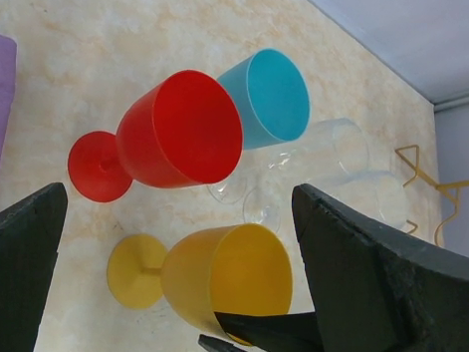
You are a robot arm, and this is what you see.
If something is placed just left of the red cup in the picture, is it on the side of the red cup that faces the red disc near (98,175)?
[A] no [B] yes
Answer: [B] yes
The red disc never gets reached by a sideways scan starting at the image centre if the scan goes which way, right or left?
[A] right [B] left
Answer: [A] right
